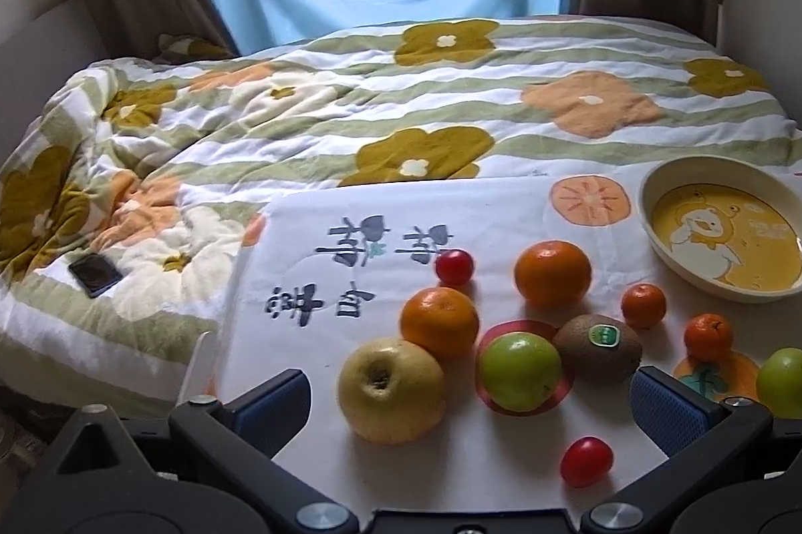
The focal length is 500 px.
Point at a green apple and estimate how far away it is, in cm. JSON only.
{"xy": [517, 364], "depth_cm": 31.3}
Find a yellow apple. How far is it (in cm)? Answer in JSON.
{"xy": [391, 382], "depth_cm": 29.5}
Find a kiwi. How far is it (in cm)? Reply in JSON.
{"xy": [599, 350], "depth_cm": 32.9}
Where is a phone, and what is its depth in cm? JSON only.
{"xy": [94, 271], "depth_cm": 72.5}
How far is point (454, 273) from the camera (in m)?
0.411
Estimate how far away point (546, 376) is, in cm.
31.7
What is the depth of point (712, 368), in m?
0.347
